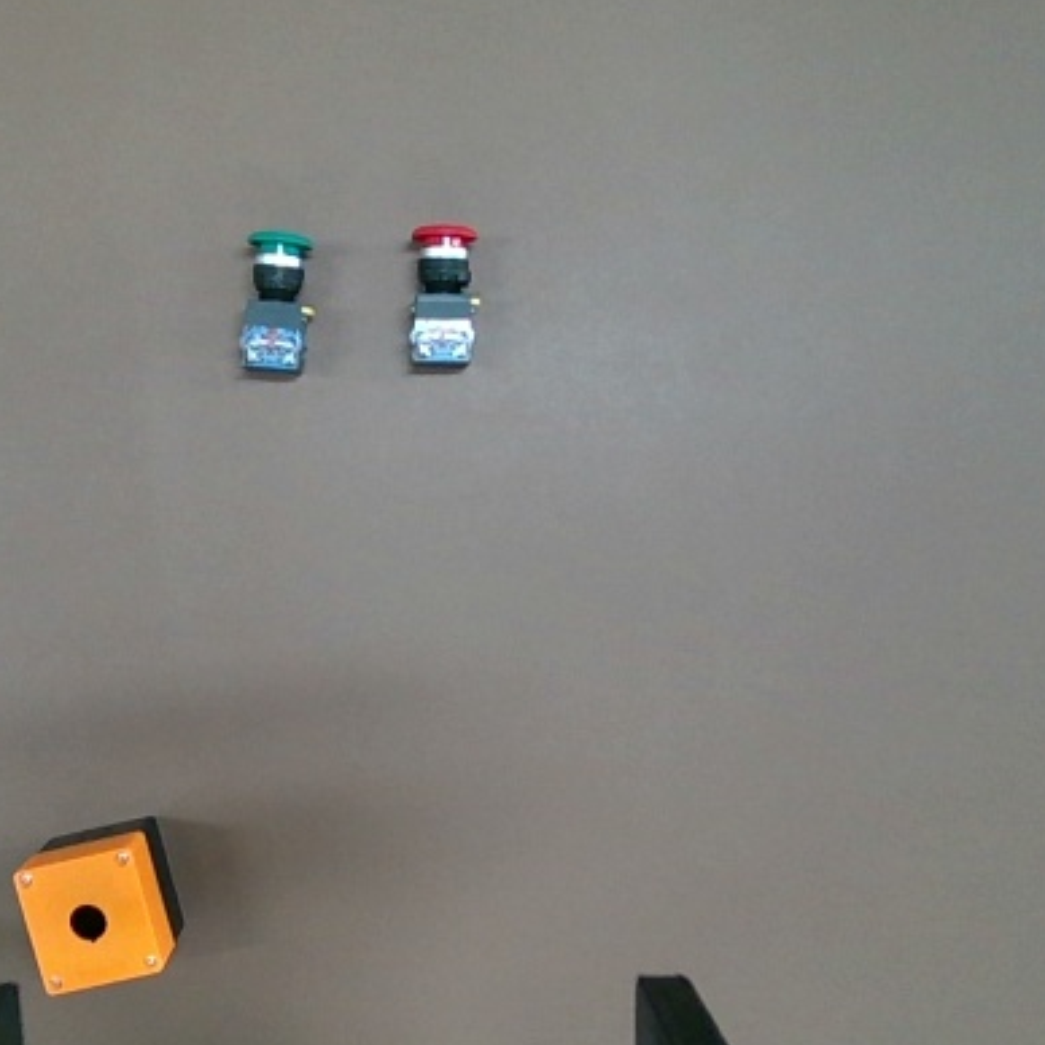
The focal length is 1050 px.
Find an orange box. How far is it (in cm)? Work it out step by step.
Location: (98, 895)
Edge pixels: (28, 927), (174, 887)
Span in the image = sqrt((174 - 28)**2 + (927 - 887)**2) = 151 px
Physical span ~ 8.7 cm
Depth = focal length * physical span / span in the image = 1050 * 8.7 / 151 = 60.5 cm
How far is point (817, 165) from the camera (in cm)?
61.8
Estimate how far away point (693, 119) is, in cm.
61.5
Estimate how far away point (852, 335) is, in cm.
62.9
